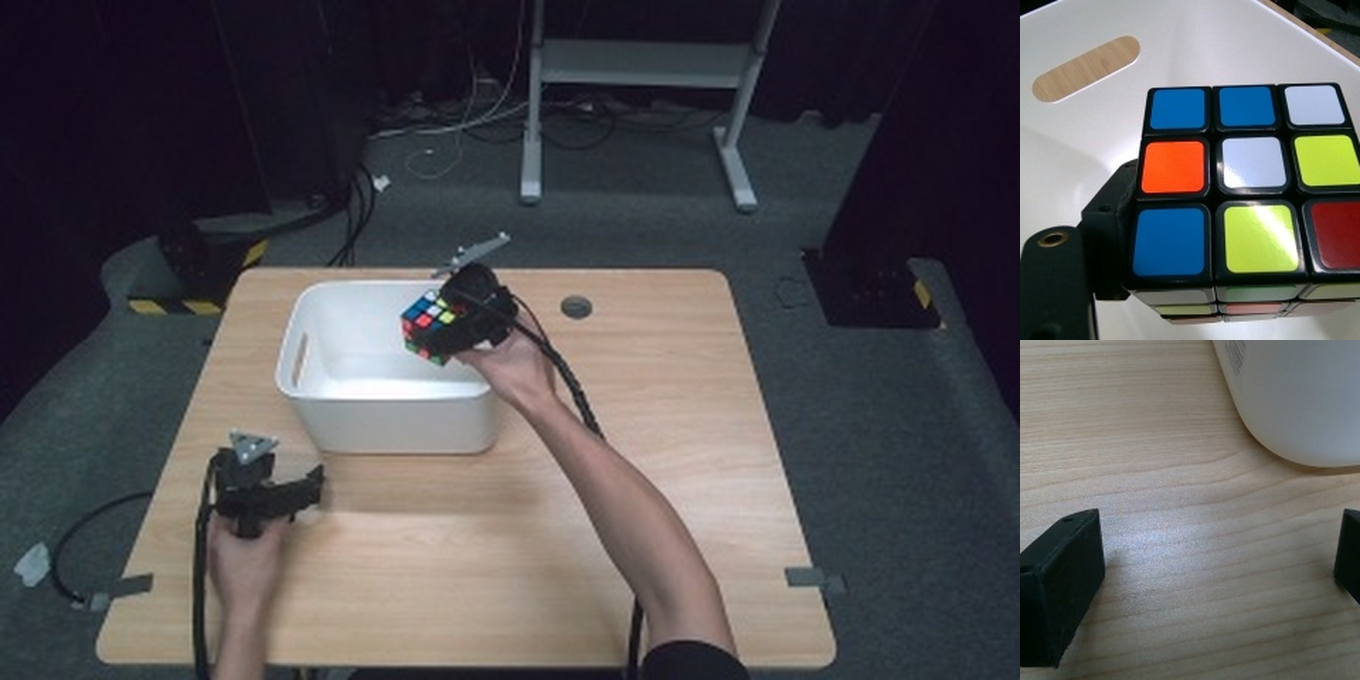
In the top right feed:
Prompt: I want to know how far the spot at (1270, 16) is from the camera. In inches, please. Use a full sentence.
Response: The spot at (1270, 16) lies at roughly 6.5 in from the camera.

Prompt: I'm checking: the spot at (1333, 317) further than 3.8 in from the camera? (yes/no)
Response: yes

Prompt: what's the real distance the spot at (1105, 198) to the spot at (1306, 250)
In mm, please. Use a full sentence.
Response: A straight line from the spot at (1105, 198) to the spot at (1306, 250) would be 49 mm long.

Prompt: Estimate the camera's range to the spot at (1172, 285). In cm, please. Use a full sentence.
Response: From where the picture was taken, the spot at (1172, 285) is about 6.6 cm away.

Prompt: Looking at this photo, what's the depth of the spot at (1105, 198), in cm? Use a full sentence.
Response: From where the picture was taken, the spot at (1105, 198) is about 7.7 cm away.

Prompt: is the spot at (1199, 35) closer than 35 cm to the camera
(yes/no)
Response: yes

